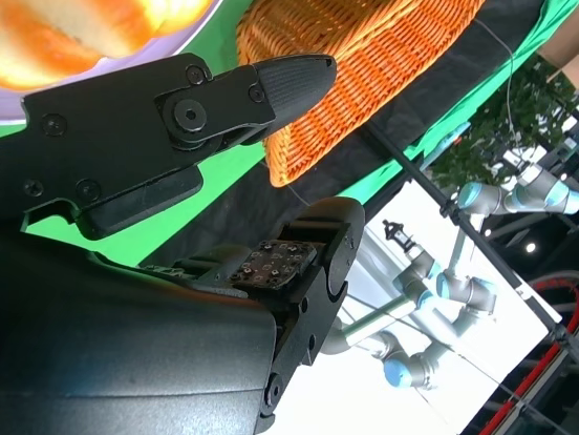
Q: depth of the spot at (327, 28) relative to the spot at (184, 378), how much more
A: 0.188 m, approximately.
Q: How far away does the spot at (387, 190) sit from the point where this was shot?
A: About 1.305 m from the camera.
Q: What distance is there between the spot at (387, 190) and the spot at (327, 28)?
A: 1.093 m or so.
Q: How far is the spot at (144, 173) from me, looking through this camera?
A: Maybe 0.076 m.
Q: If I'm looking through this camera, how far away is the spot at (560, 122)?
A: Its depth is about 4.055 m.
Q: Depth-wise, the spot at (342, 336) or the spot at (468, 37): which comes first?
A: The spot at (468, 37) is in front.
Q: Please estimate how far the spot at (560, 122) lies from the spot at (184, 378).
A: The distance is about 4.933 m.
